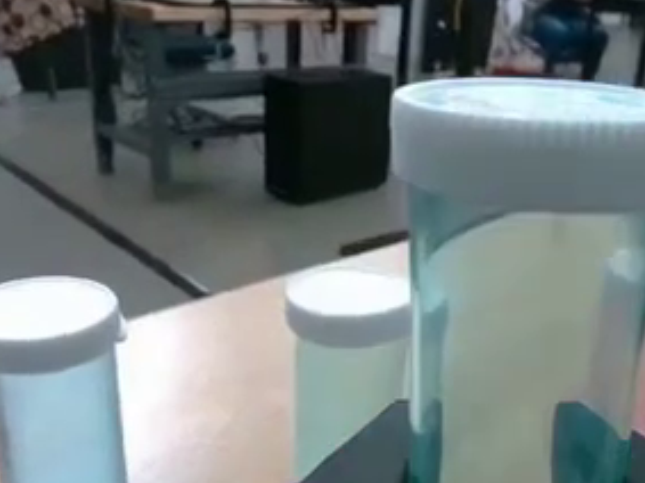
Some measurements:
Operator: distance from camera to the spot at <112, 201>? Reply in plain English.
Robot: I'd estimate 307.0 centimetres.
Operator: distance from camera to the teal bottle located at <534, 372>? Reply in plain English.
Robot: I'd estimate 6.6 centimetres.
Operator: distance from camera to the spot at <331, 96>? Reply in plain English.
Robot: I'd estimate 322.9 centimetres.
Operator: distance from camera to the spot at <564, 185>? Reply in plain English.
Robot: I'd estimate 5.9 centimetres.
